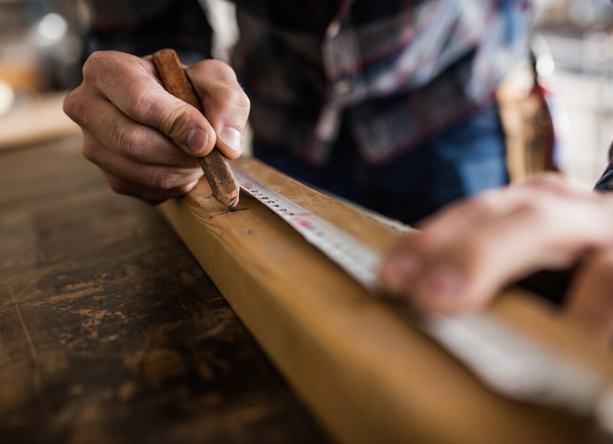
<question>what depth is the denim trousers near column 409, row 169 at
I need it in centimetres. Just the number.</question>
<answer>80.5</answer>
